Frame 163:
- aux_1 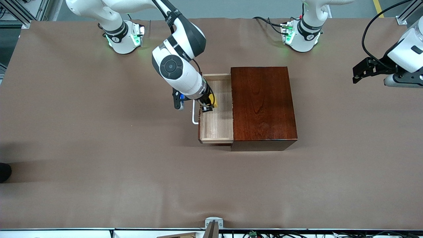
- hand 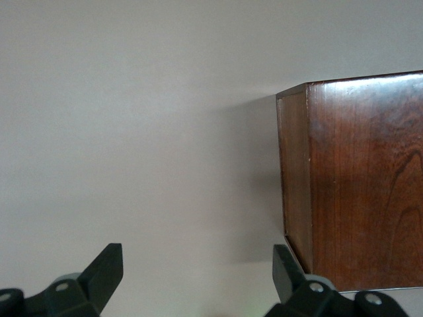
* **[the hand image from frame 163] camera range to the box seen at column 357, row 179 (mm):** 385
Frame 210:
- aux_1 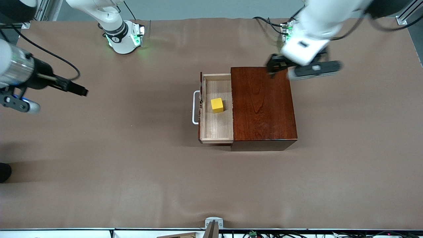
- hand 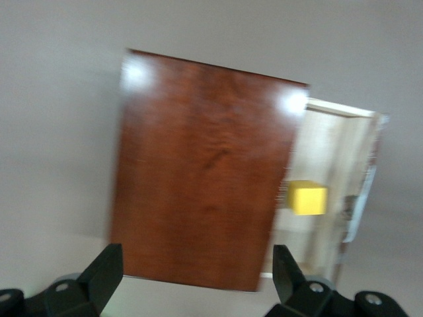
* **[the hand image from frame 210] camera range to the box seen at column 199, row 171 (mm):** 379
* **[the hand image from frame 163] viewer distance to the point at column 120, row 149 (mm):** 608
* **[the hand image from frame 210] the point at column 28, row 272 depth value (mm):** 628
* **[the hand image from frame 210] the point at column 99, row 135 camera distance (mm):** 574
